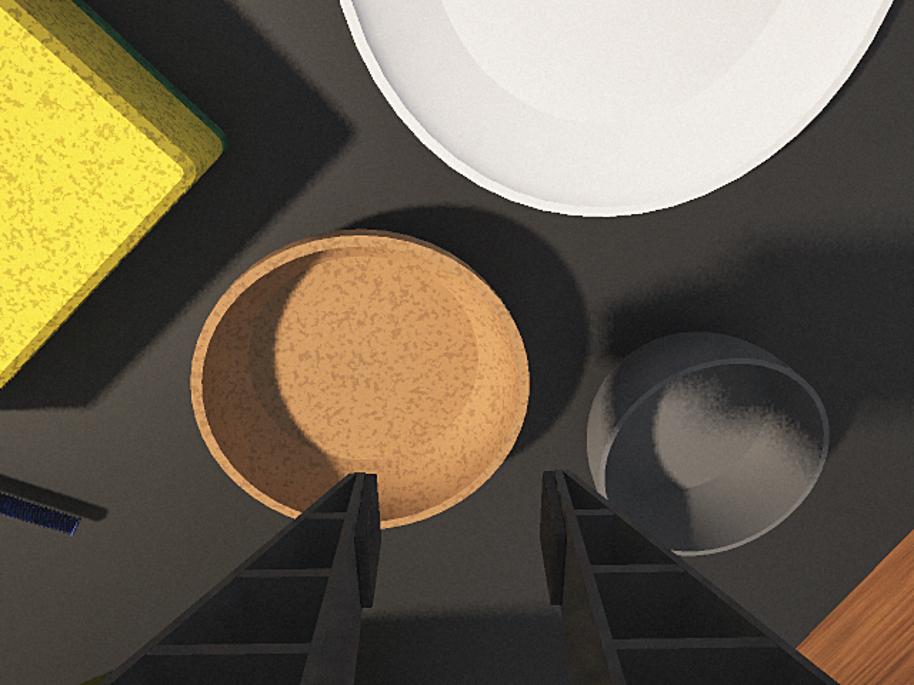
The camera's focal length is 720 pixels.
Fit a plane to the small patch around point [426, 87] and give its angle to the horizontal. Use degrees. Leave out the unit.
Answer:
23
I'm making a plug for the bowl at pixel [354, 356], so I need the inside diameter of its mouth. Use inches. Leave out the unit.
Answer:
3
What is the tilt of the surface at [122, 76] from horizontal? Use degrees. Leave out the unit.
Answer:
90
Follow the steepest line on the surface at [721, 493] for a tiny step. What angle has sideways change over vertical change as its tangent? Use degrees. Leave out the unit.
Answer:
15
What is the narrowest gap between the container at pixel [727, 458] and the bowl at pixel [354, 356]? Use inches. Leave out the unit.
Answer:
1
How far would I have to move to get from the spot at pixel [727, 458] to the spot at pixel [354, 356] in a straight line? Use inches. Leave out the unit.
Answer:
5
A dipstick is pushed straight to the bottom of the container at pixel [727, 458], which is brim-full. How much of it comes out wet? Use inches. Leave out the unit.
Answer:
1
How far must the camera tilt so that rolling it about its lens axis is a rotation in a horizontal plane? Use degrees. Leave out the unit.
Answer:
26
